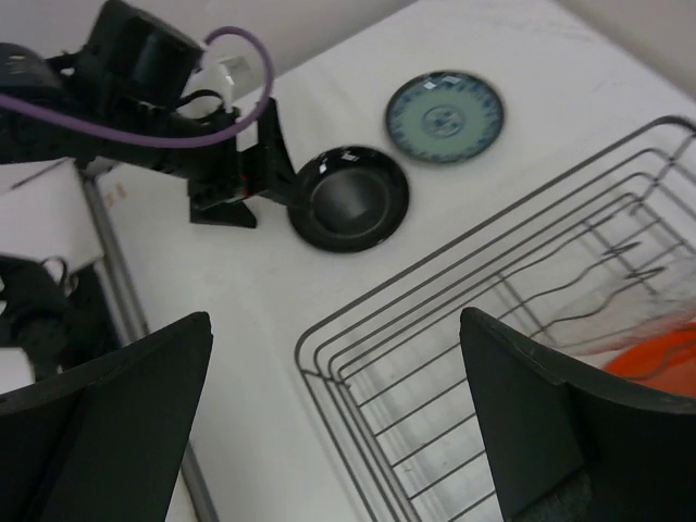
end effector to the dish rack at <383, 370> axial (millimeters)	119
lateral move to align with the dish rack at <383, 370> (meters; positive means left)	-0.040
